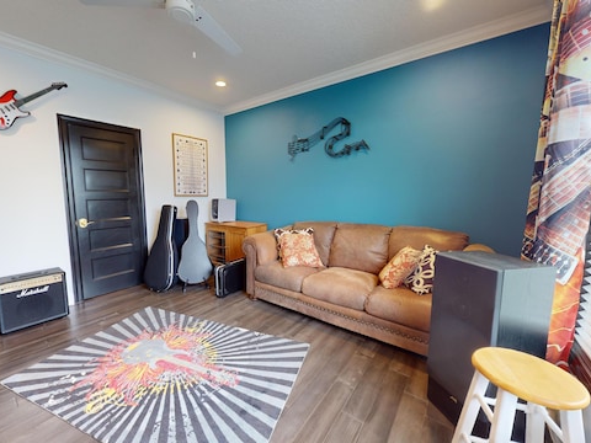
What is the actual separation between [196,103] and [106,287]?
2.69 metres

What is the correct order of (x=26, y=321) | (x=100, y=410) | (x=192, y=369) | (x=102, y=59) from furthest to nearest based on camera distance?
(x=102, y=59), (x=26, y=321), (x=192, y=369), (x=100, y=410)

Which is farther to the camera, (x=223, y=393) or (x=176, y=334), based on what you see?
(x=176, y=334)

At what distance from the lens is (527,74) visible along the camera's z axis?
224 centimetres

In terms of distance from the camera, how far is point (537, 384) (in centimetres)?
93

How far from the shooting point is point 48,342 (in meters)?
1.84

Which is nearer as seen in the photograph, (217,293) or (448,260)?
(448,260)

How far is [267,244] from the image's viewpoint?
287 cm

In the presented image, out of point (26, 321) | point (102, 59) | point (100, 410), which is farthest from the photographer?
point (102, 59)

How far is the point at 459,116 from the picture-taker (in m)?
2.50

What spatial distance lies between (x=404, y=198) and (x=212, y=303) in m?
2.29

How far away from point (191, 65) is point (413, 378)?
3.30 metres

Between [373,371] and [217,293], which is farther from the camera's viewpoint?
[217,293]

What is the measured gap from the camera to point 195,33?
2.02m

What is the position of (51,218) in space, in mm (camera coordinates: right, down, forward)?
(-2457, -30, 2291)

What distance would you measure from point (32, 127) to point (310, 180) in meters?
2.91

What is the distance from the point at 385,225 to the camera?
289 cm

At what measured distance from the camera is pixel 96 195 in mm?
2634

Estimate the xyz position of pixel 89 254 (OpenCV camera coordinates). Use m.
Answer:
(-2.32, 0.36, 2.61)

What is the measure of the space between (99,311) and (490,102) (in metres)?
4.04

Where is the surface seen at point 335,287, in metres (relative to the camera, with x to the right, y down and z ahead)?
(0.32, 0.57, 2.31)

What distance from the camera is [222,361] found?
180 centimetres

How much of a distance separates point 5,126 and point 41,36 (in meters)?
0.82
